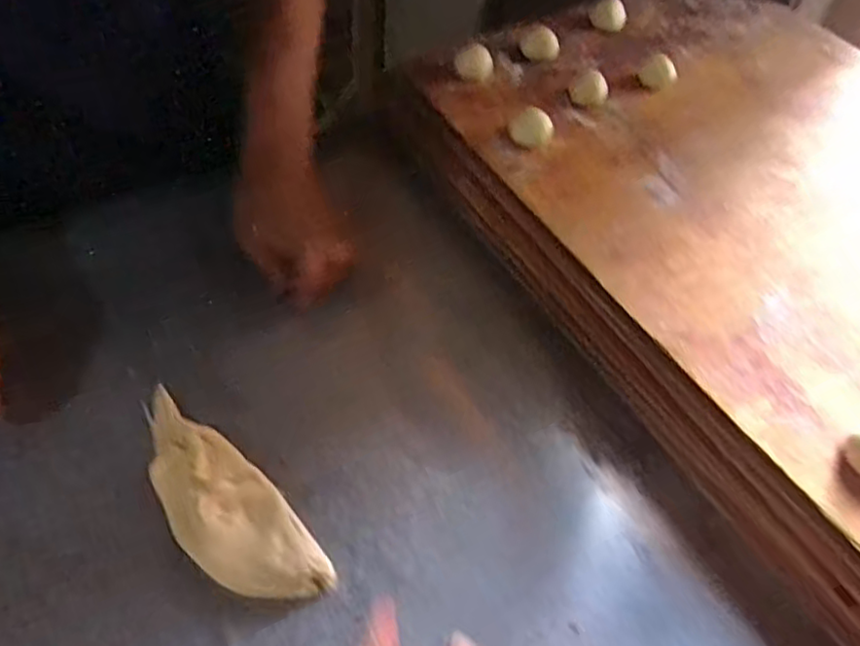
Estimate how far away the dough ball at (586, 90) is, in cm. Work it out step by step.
Edge pixels: (568, 88), (608, 88)
True span ≈ 3.6 cm
Span in the image = 608 − 568 = 40 px
Focal length ≈ 650 px
Depth = focal length × true span ÷ span in the image = 650 × 3.6 ÷ 40 = 58.5 cm
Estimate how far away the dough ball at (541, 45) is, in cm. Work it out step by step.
Edge pixels: (519, 44), (559, 44)
True span ≈ 3.8 cm
Span in the image = 559 − 519 = 40 px
Depth = focal length × true span ÷ span in the image = 650 × 3.8 ÷ 40 = 61.8 cm
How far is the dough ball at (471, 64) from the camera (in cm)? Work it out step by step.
Edge pixels: (453, 61), (493, 61)
True span ≈ 3.6 cm
Span in the image = 493 − 453 = 40 px
Depth = focal length × true span ÷ span in the image = 650 × 3.6 ÷ 40 = 58.5 cm
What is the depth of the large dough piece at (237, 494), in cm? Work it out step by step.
Edge pixels: (144, 408), (329, 591)
True span ≈ 16.3 cm
Span in the image = √((329 − 144)² + (591 − 408)²) = 260 px
Depth = focal length × true span ÷ span in the image = 650 × 16.3 ÷ 260 = 40.8 cm
